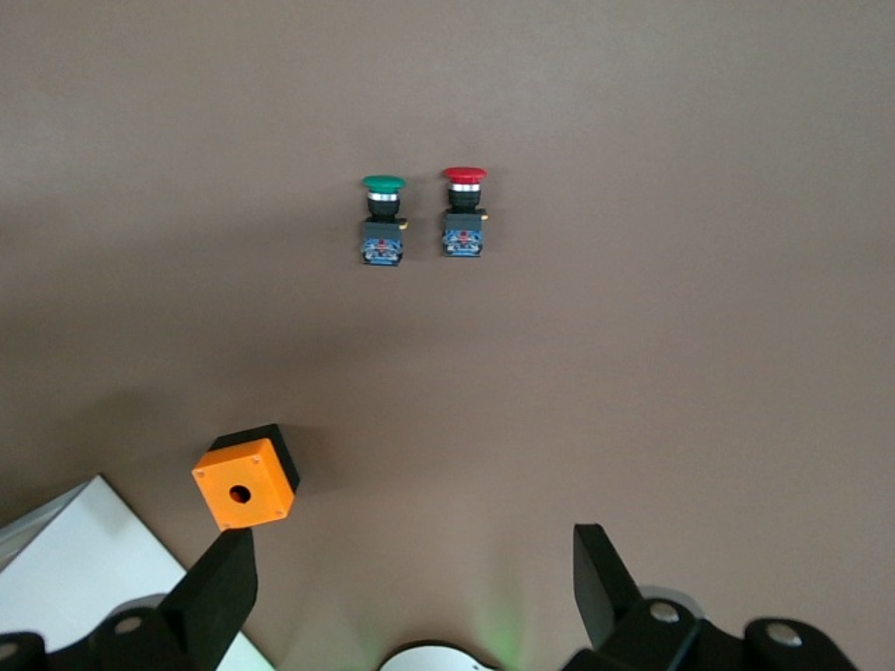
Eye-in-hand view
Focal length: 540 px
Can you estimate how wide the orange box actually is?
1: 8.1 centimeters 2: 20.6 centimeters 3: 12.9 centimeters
1: 8.1 centimeters
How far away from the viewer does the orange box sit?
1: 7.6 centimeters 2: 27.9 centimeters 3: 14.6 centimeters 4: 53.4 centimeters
4: 53.4 centimeters
